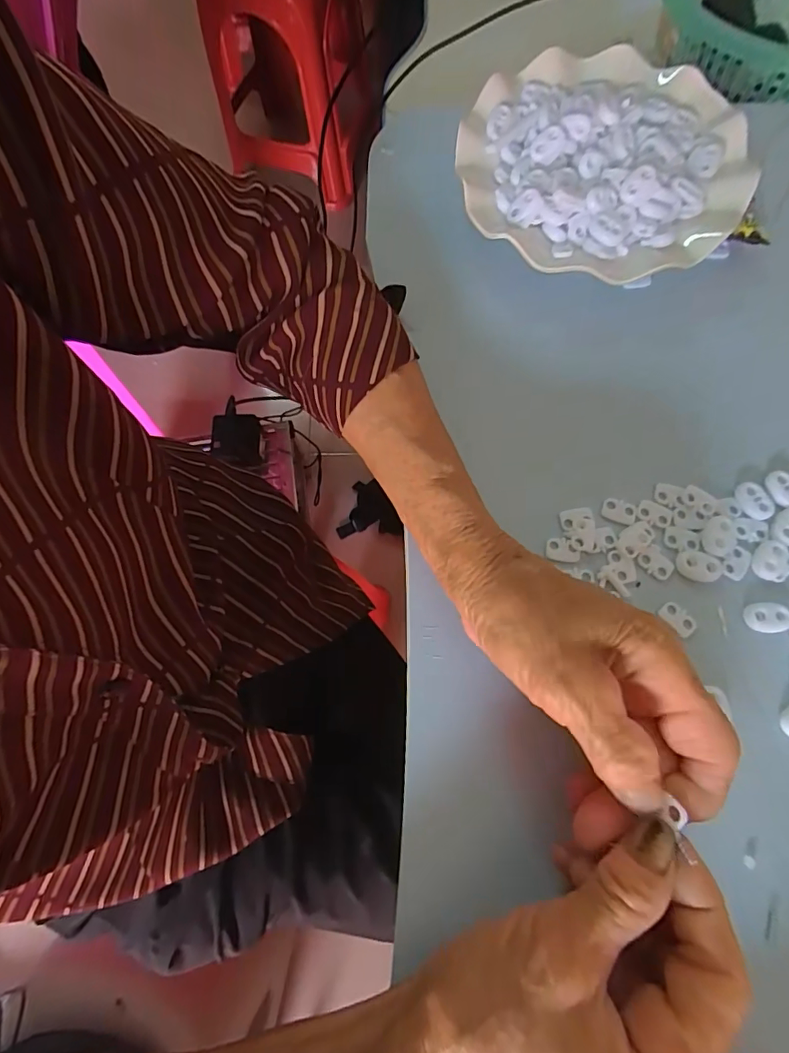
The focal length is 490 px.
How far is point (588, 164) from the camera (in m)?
0.29
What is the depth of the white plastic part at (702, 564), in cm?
25.5
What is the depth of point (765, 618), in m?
0.24
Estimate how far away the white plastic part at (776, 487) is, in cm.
26.5
